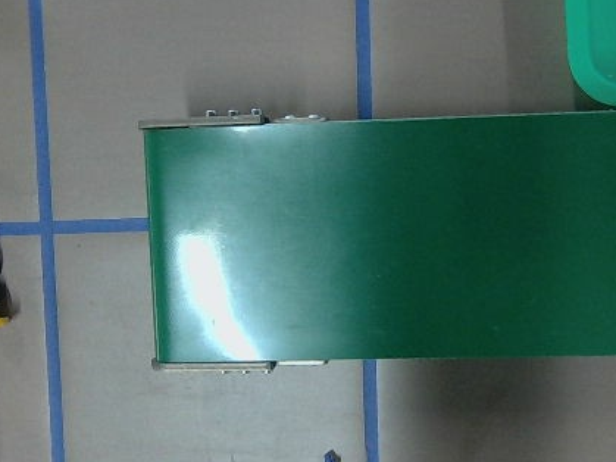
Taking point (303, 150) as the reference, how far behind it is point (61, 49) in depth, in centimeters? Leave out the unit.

8.9

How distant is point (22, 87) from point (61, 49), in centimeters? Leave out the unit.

4.1

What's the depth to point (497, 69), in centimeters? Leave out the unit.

47.1

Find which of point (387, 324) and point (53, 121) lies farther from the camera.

point (53, 121)

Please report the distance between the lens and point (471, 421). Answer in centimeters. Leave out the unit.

49.2

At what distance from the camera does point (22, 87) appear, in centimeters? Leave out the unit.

51.5

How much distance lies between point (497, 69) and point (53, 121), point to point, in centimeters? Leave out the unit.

32.5

